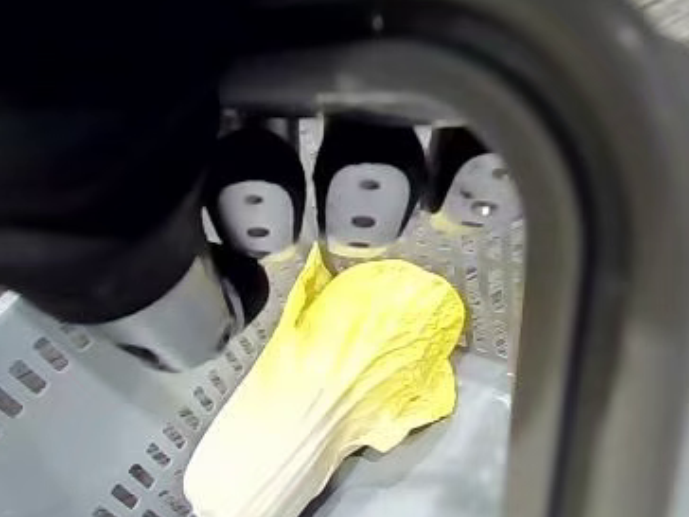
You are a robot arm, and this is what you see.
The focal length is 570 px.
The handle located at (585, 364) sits 6.5 cm from the camera.
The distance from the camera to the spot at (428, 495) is 30.7 cm.
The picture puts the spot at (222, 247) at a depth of 11.0 cm.
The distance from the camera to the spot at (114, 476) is 27.5 cm.
